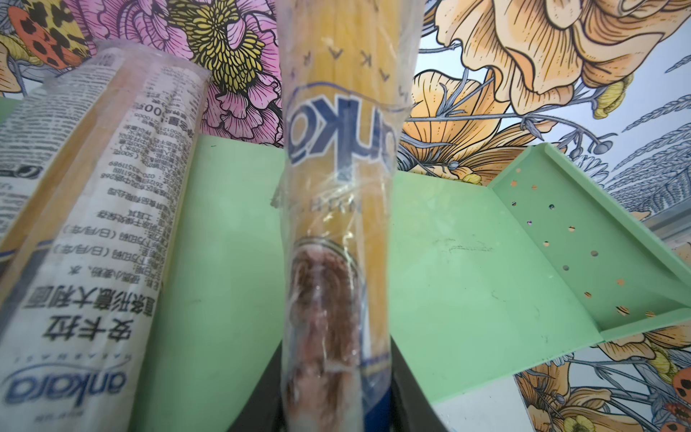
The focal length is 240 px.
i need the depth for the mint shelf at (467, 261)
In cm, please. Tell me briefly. From the lens, the mint shelf at (467, 261) is about 23 cm away.
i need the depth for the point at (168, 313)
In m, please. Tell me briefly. The point at (168, 313) lies at roughly 0.12 m from the camera.
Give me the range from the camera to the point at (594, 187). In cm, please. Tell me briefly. Along the camera's viewing axis, the point at (594, 187) is 25 cm out.
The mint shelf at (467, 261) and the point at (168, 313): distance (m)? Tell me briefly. Straight-line distance, the mint shelf at (467, 261) to the point at (168, 313): 0.24 m.
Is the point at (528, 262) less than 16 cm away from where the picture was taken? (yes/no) No.
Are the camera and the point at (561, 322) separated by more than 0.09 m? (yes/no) Yes.
